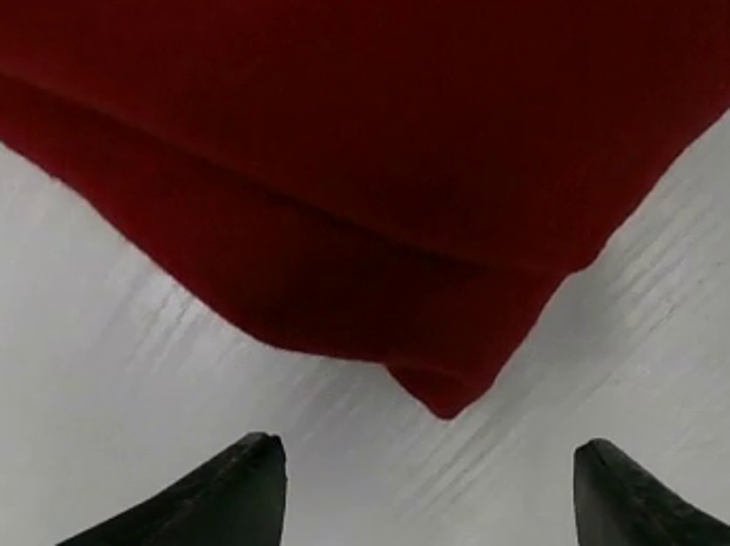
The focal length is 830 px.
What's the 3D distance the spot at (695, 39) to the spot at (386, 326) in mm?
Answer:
66 mm
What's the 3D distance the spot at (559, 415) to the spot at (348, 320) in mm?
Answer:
56 mm
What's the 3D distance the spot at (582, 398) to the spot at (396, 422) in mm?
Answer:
39 mm
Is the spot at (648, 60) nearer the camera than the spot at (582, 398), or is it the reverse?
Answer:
the spot at (648, 60)
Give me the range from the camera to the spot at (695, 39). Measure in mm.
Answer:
121 mm
